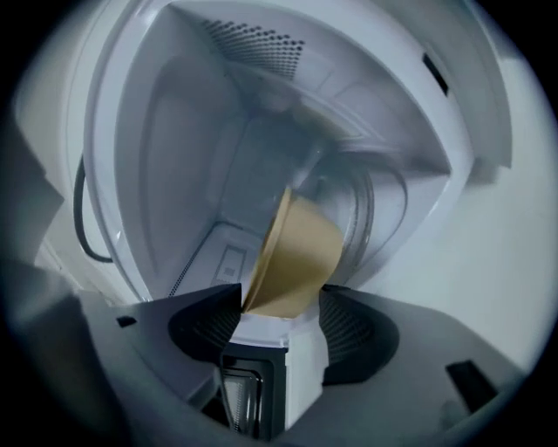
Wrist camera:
The distance between the lens and point column 258, row 310 is 0.095m.
The z-distance from the camera to point column 364, row 318 is 0.045m.
The estimated depth of point column 248, row 297 from the camera is 0.085m.
The camera is separated from point column 235, row 315 by 0.079m.
Seen from the camera, point column 227, row 175 lies further off than point column 306, row 241 by about 0.194m.
